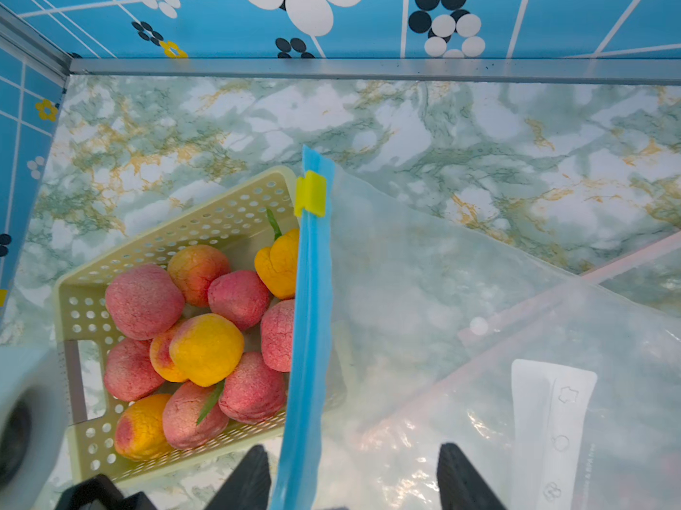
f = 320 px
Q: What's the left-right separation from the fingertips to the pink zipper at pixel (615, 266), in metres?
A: Looks like 0.245 metres right.
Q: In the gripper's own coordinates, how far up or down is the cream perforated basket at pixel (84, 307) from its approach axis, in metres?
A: In the gripper's own frame, the vertical correction needed to align with the cream perforated basket at pixel (84, 307) is 0.104 metres down.
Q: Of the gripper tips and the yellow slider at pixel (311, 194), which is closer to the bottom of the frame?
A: The gripper tips are nearer the bottom of the frame than the yellow slider at pixel (311, 194).
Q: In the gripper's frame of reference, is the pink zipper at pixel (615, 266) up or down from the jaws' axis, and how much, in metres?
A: The TCP, moving up or down in gripper coordinates to center on the pink zipper at pixel (615, 266), needs to go 0.035 metres down.
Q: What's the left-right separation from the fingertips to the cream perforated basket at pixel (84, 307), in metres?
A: Looks like 0.301 metres left.
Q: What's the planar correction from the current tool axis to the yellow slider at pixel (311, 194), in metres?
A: The alignment correction needed for the yellow slider at pixel (311, 194) in the end effector's frame is 0.012 metres left and 0.062 metres up.
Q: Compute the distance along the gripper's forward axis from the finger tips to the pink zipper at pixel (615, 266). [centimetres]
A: 21.0 centimetres in the pointing direction.
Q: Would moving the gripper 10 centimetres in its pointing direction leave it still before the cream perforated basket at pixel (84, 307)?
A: Yes.
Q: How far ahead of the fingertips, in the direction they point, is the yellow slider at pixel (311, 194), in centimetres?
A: The yellow slider at pixel (311, 194) is 4.9 centimetres ahead.
